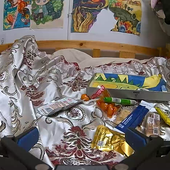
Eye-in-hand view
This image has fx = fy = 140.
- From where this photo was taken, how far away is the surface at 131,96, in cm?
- Approx. 46.7 cm.
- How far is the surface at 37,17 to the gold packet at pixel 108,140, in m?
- Approx. 0.953 m.
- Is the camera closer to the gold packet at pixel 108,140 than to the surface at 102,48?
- Yes.
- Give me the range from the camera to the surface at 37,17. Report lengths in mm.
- Approx. 873 mm.
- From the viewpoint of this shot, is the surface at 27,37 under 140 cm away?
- Yes.
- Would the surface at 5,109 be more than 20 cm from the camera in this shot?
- Yes.
